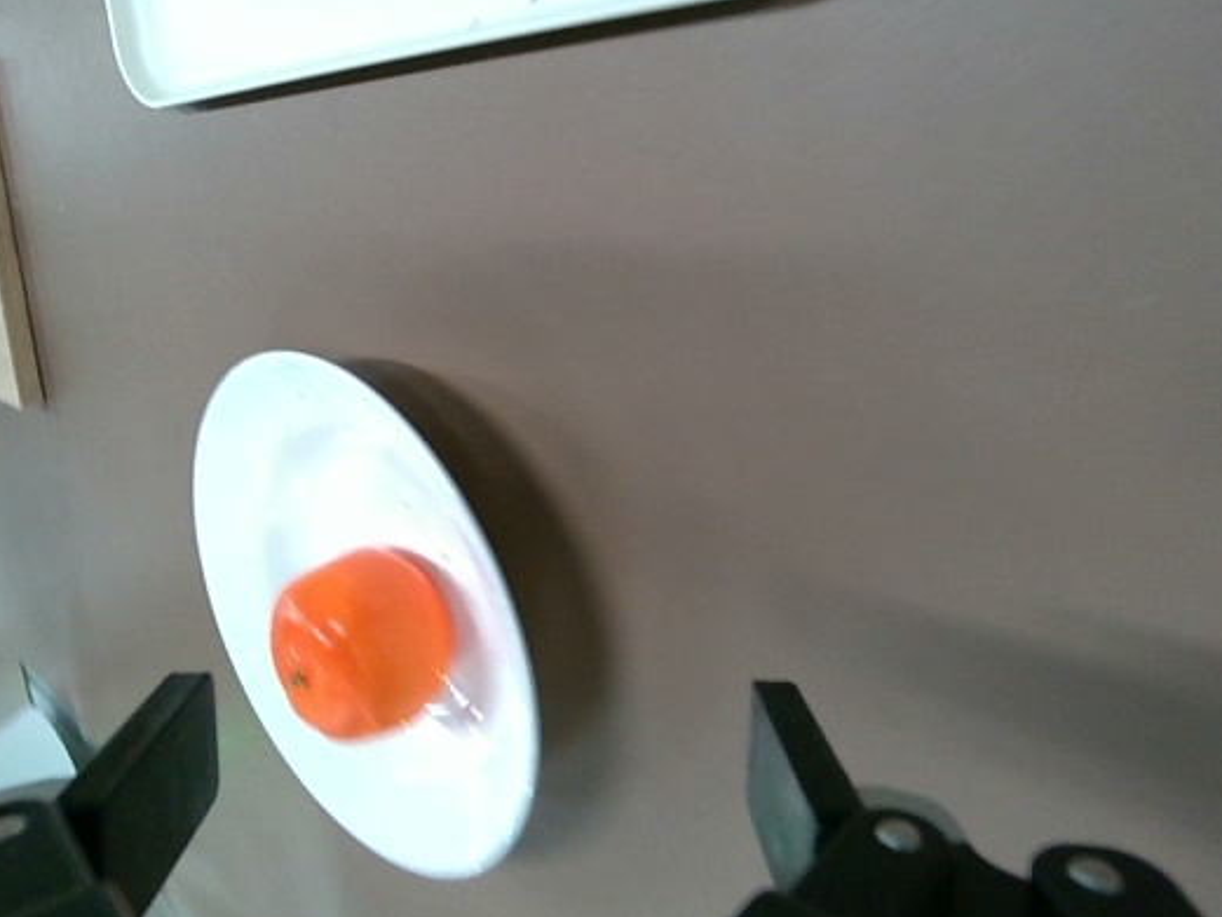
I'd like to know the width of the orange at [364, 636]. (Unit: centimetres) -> Something like 6.8 centimetres.
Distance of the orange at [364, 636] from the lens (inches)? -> 13.0 inches from the camera.
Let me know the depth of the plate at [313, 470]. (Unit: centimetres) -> 39.9 centimetres.
